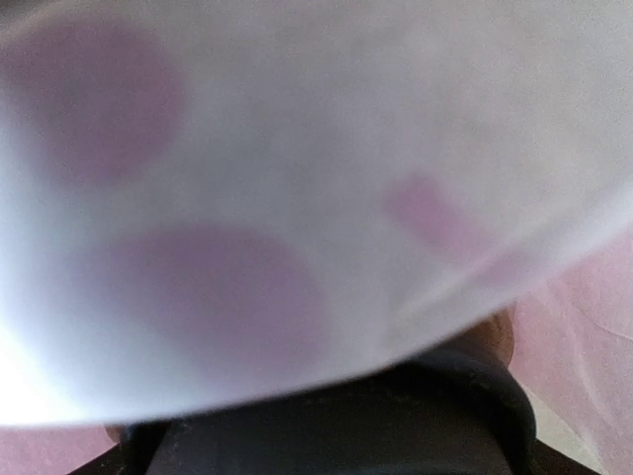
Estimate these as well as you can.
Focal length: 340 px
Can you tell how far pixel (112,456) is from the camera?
Pixel (112,456) sits 5.3 cm from the camera.
